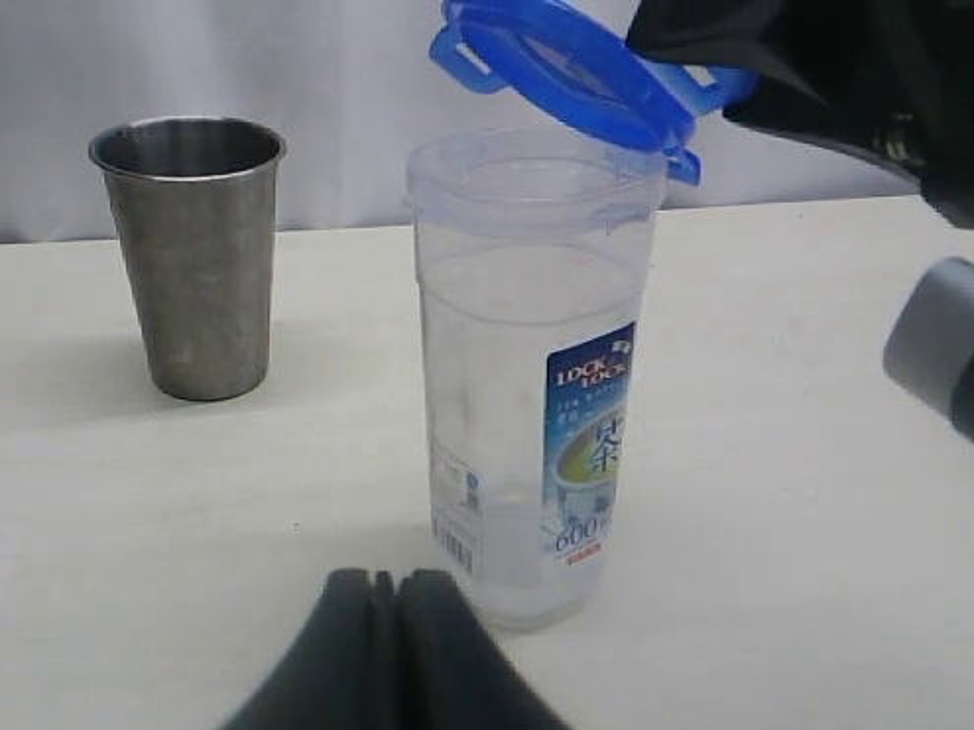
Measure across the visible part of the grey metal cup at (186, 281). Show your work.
True size: about 14.0 cm
Opposite edges: (186, 119), (186, 398)
Size in the image = 398 - 119 = 279 px
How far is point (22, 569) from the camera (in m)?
0.388
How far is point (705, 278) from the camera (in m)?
0.637
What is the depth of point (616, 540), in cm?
41.3
